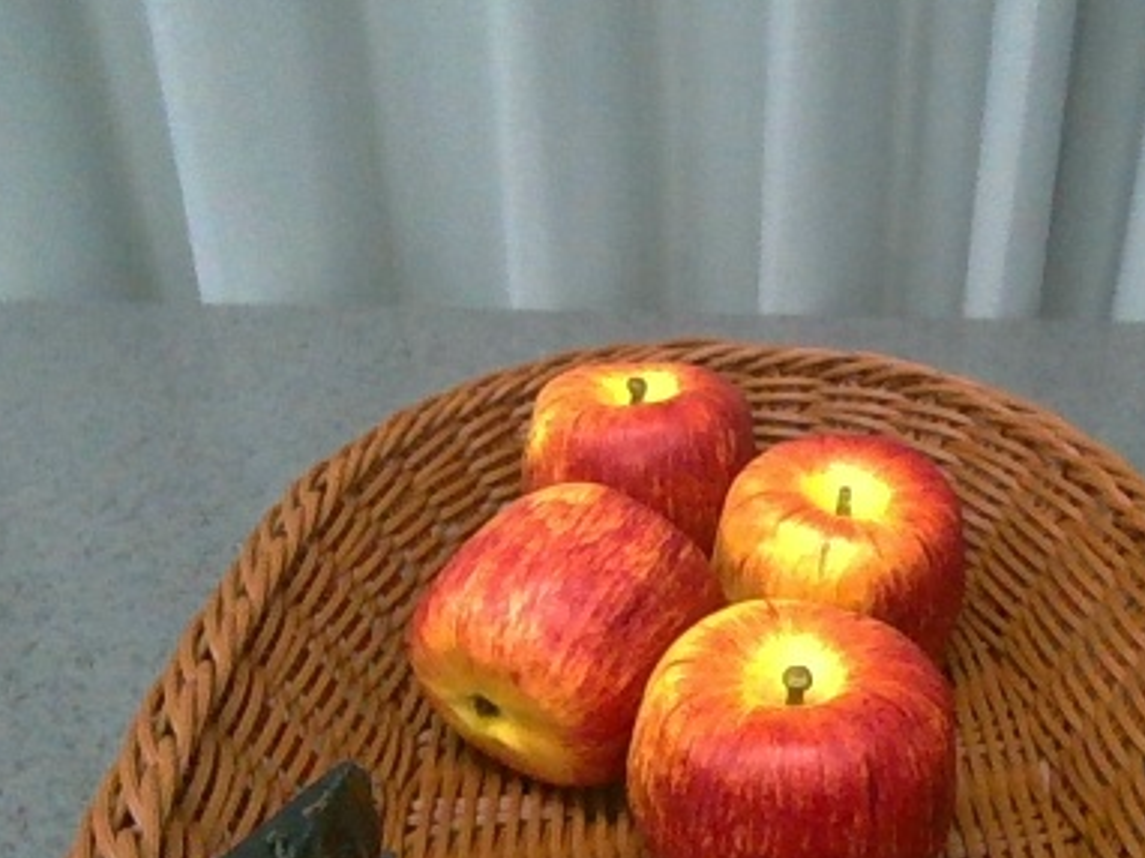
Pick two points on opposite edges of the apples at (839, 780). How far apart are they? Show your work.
Actual span ≈ 6.7 cm
Opposite edges: (627, 754), (955, 795)
Span in the image = √((955 - 627)² + (795 - 754)²) = 331 px
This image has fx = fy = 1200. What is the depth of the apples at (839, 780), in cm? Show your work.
Distance = focal length · actual span / span in the image = 1200 · 6.7 / 331 = 24.3 cm
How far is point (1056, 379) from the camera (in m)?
0.578
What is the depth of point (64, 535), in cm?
42.4
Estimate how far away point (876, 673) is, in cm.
24.2
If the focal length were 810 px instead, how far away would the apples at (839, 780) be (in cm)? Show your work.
Distance = focal length · actual span / span in the image = 810 · 6.7 / 331 = 16.4 cm
